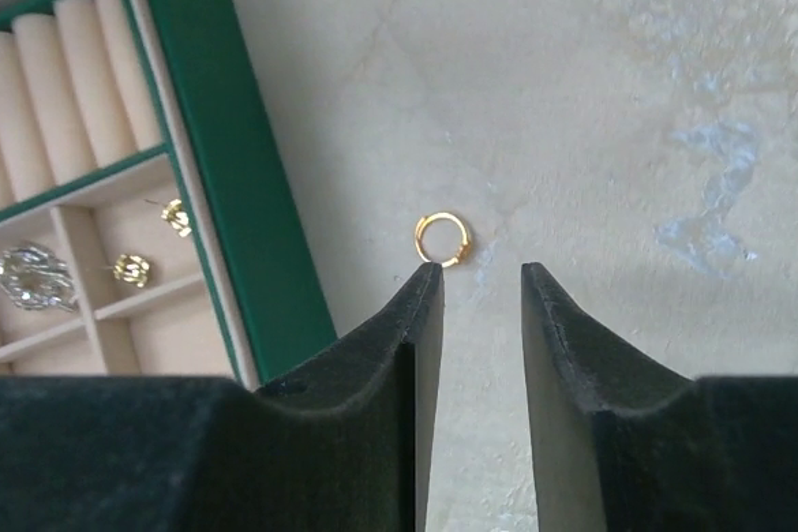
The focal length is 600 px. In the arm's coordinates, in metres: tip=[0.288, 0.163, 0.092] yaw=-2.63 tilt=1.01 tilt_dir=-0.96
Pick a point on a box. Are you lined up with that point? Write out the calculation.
Box: at (224, 314)
Where the gripper would land if lowered straight down: (515, 275)
Gap right in the picture ≈ -0.084 m
Gap up in the picture ≈ -0.013 m
Picture right, in the arm's axes = (cos(yaw), sin(yaw)) = (cos(-2.63), sin(-2.63)) = (-0.872, -0.490)
Picture up, in the arm's axes = (-sin(yaw), cos(yaw)) = (0.490, -0.872)
Move = gap right * picture right + gap up * picture up = -0.084 * (-0.872, -0.490) + (-0.013) * (0.490, -0.872) = (0.067, 0.052) m
Target = tip + move = (0.288, 0.163) + (0.067, 0.052) = (0.355, 0.215) m
Length of the move = sqrt(0.067^2 + 0.052^2) = 0.085 m
Lined up (within 0.02 m)? 0.085 >= 0.02, so no
